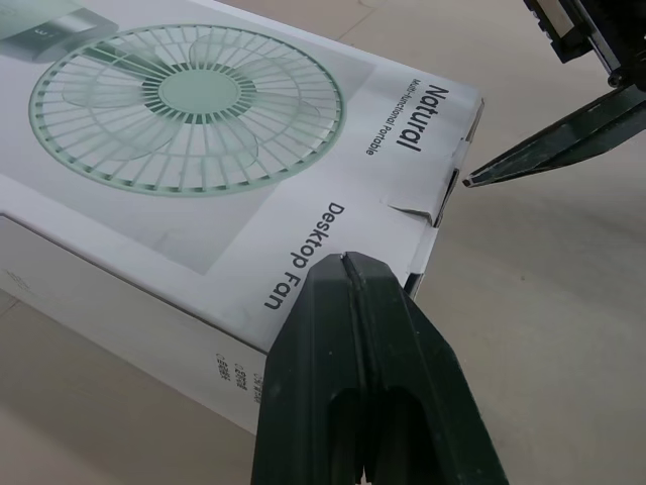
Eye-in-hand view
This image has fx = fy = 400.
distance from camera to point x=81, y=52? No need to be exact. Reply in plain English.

Close to 154 millimeters.

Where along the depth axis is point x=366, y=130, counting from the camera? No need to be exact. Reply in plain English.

145 millimeters from the camera.

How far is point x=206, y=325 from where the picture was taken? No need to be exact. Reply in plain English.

Around 92 millimeters.

